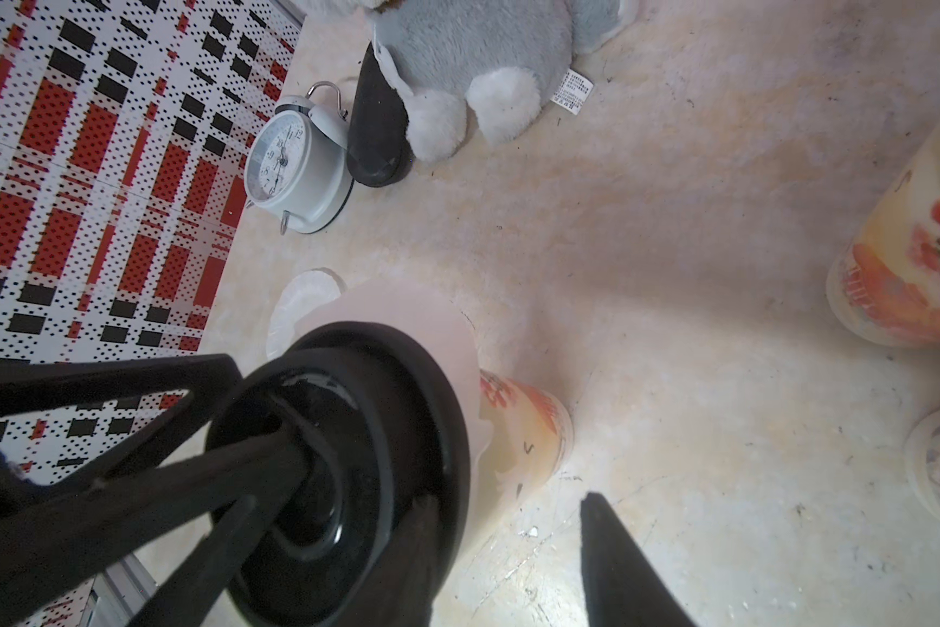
Seen from the wrist camera, the grey plush dog sits off the gripper axis vertically, at 13.1 cm up.
Compared with the jaws, the grey plush dog is off to the left.
Along the gripper's pointing direction, the grey plush dog lies ahead of the fingertips by 25.0 cm.
